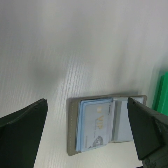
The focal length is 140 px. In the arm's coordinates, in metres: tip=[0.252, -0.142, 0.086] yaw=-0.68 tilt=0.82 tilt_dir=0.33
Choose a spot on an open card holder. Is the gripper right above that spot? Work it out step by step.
Open card holder: at (122, 126)
Where the gripper would land: (63, 88)
Offset right in the image ≈ 0.112 m
Offset up in the image ≈ -0.088 m
Image right, in the arm's axes = (cos(yaw), sin(yaw)) = (cos(-0.68), sin(-0.68)) = (0.778, -0.629)
Image up, in the arm's axes = (-sin(yaw), cos(yaw)) = (0.629, 0.778)
Move = offset right × image right + offset up × image up = 0.112 × (0.778, -0.629) + (-0.088) × (0.629, 0.778) = (0.032, -0.139) m
Target = tip + move = (0.252, -0.142) + (0.032, -0.139) = (0.284, -0.281) m
Length of the move = √(0.032² + (-0.139)²) = 0.143 m
Lined up (within 0.02 m)? 0.143 ≥ 0.02, so no
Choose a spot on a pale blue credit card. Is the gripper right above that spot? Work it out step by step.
Pale blue credit card: at (94, 124)
Where the gripper would land: (63, 88)
Offset right in the image ≈ 0.051 m
Offset up in the image ≈ -0.071 m
Image right, in the arm's axes = (cos(yaw), sin(yaw)) = (cos(-0.68), sin(-0.68)) = (0.778, -0.629)
Image up, in the arm's axes = (-sin(yaw), cos(yaw)) = (0.629, 0.778)
Move = offset right × image right + offset up × image up = 0.051 × (0.778, -0.629) + (-0.071) × (0.629, 0.778) = (-0.005, -0.087) m
Target = tip + move = (0.252, -0.142) + (-0.005, -0.087) = (0.247, -0.229) m
Length of the move = √((-0.005)² + (-0.087)²) = 0.087 m
Lined up (within 0.02 m)? 0.087 ≥ 0.02, so no
